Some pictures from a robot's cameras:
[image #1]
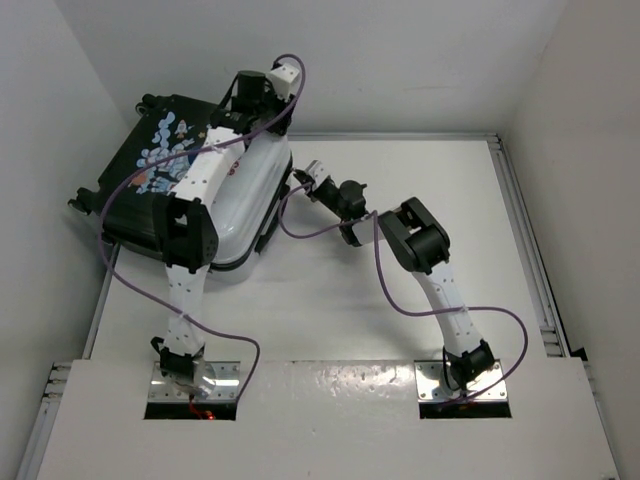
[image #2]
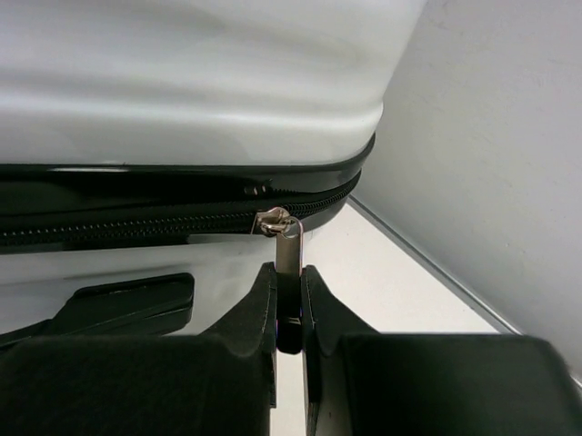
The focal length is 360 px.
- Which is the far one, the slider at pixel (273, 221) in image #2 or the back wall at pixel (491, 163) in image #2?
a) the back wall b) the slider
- a
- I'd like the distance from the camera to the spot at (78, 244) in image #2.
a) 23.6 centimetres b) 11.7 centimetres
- b
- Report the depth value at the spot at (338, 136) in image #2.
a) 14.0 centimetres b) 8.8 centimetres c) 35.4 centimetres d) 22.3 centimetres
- a
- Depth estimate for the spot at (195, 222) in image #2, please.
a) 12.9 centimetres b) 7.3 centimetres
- a
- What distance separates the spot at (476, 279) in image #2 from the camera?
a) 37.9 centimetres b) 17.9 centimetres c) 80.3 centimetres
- a
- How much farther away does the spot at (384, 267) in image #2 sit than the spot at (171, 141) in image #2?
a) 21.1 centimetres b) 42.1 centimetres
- a
